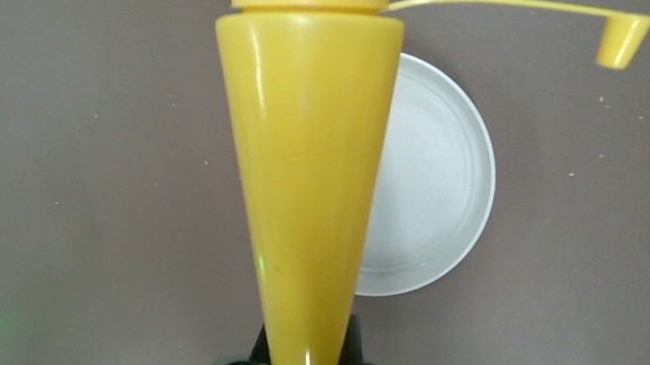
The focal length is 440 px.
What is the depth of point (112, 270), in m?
0.453
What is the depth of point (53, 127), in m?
0.428
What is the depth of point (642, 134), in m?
0.314
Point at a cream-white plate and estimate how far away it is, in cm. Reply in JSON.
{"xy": [434, 195], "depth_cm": 35.0}
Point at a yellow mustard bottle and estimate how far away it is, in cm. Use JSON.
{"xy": [309, 52], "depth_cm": 8.3}
